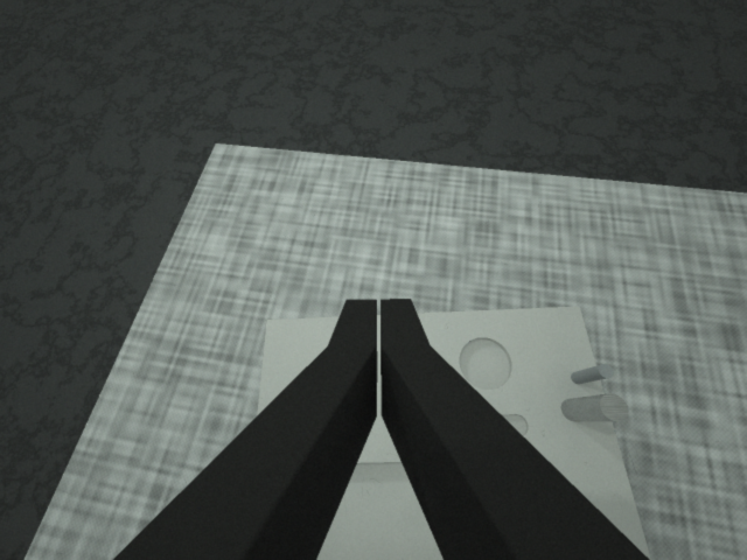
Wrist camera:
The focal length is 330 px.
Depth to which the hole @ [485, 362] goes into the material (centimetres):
0.5
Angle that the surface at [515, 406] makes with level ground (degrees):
0
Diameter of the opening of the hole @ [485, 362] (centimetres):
3.3
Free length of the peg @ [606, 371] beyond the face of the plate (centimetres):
3.2
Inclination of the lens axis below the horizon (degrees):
67
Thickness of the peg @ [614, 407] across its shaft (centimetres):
1.3
